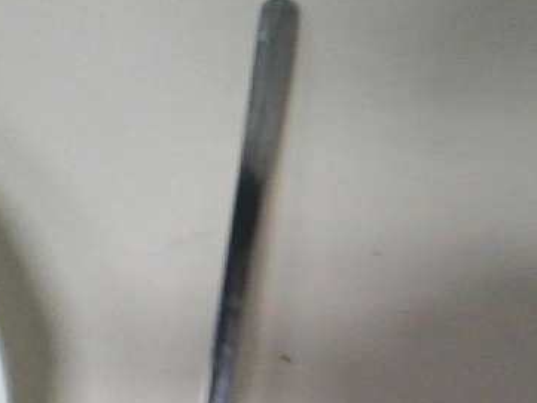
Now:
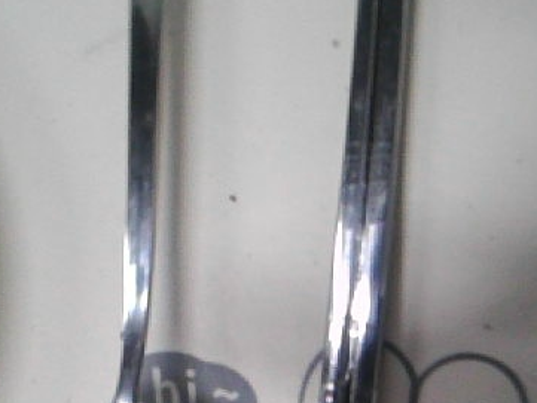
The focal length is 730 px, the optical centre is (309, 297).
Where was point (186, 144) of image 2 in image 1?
[248, 316]
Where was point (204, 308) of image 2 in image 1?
out of view
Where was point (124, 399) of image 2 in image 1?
out of view
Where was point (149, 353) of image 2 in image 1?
out of view
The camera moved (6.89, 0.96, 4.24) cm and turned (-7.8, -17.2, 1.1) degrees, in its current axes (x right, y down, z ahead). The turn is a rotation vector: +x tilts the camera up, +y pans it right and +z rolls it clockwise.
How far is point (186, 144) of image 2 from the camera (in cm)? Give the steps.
Match in image 1: (248, 316)
Lens distortion: small
Corrected for the turn = (248, 316) rotated by (7.8, 17.2, -1.1) degrees = (470, 214)
Shift in x = 470 - 186 = 284 px
Pixels from centre = 470 - 309 = 161 px
Depth = (focal length * move right - pixels from centre * move ahead) / shift = (730 * 6.89 - 161 * 4.24) / 284 = (5029.7 - 682.64) / 284 = 4347.06 / 284 = 15.3 cm
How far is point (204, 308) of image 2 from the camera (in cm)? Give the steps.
Match in image 1: out of view, so can't triangulate
Depth by eye: about 16.1 cm
